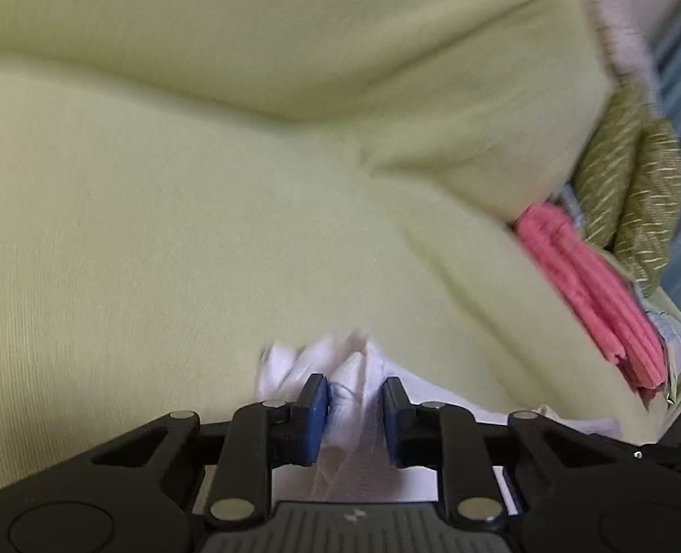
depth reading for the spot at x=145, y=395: 0.17 m
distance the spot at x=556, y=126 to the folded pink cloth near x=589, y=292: 0.32 m
